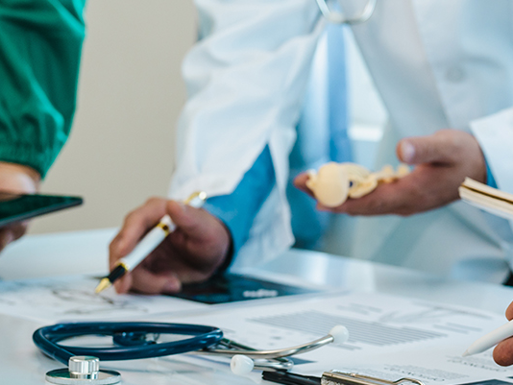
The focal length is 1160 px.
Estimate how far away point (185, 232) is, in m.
1.149
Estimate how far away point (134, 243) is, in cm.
109.9
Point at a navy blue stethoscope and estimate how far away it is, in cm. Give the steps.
Pixel: (155, 348)
Edge pixels: (33, 337), (342, 343)
Size in the image = √((342 − 33)² + (343 − 337)²) = 309 px
Physical size ≈ 20.5 cm
Distance = focal length × physical size ÷ size in the image = 1160 × 20.5 ÷ 309 = 77.0 cm
